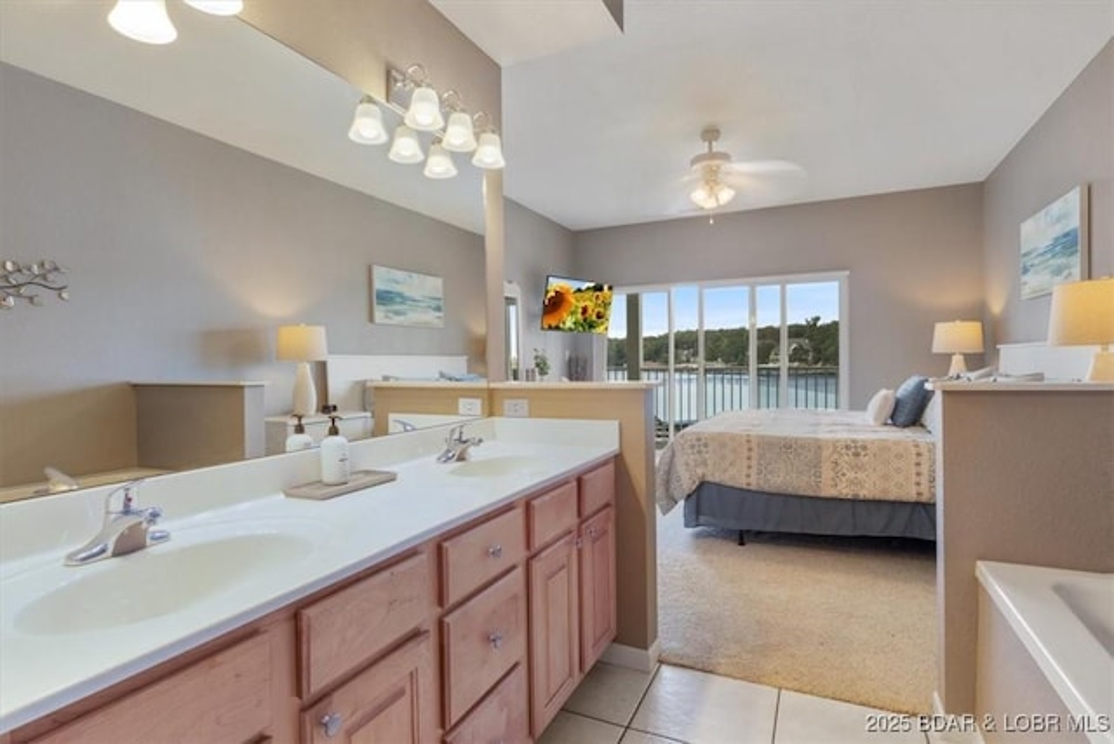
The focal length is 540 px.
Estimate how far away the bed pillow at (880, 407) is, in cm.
358.4
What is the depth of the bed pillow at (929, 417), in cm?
344.9
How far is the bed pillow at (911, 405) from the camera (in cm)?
349.2
